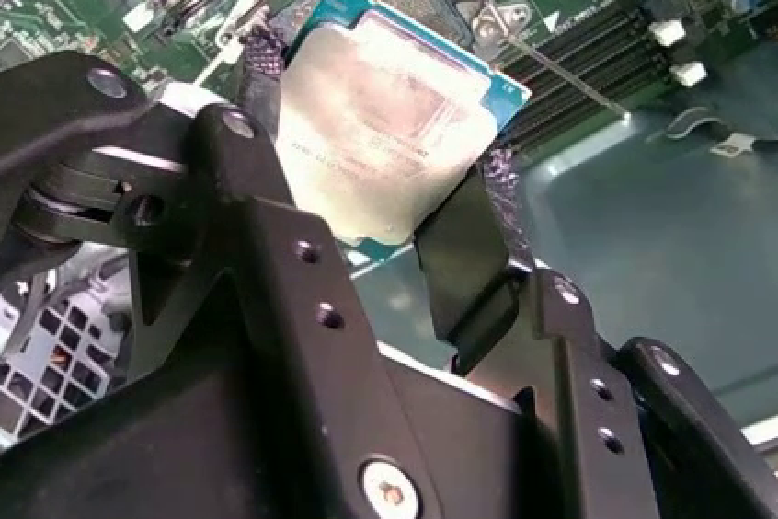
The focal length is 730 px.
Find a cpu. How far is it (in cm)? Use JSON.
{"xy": [368, 138], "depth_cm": 14.3}
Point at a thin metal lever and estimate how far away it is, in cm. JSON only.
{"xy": [556, 70], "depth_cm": 28.1}
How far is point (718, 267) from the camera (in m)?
0.22
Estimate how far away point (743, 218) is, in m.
0.23
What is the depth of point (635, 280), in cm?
23.7
